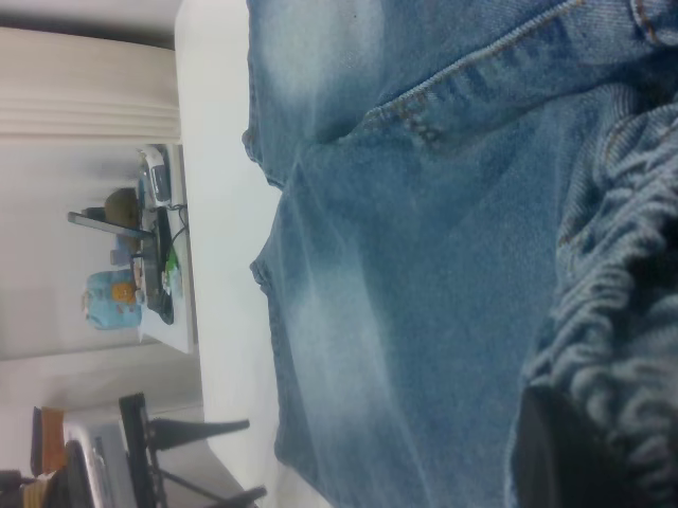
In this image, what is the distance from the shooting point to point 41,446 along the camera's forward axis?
2871 millimetres

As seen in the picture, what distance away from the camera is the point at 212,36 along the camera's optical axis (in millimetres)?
699

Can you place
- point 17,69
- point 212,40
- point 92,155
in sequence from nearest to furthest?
1. point 212,40
2. point 17,69
3. point 92,155

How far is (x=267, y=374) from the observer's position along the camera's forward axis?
61.9 centimetres

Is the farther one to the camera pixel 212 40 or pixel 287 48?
pixel 212 40

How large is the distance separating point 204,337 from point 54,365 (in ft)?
8.066

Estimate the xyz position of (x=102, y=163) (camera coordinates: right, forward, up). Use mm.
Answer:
(-812, 2278, 342)

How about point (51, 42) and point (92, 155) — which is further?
point (92, 155)

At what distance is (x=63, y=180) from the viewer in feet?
7.988

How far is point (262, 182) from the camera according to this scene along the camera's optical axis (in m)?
0.577

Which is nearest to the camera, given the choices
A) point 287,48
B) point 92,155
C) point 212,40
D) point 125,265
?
point 287,48

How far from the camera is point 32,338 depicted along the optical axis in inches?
118.48

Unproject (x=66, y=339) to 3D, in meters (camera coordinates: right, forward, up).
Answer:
(-1.263, 3.072, -0.374)

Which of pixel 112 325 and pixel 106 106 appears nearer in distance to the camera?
pixel 106 106

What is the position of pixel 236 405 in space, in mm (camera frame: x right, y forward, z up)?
(-113, 755, -170)

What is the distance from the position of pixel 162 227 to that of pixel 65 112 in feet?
3.265

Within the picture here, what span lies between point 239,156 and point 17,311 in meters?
2.721

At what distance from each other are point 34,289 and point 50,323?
0.175m

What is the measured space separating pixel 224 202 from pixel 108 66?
39.4 centimetres

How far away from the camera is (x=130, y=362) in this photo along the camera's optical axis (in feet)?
10.477

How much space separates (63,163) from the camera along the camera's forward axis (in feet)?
7.394

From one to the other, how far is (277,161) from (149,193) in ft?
5.723

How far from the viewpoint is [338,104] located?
363 mm
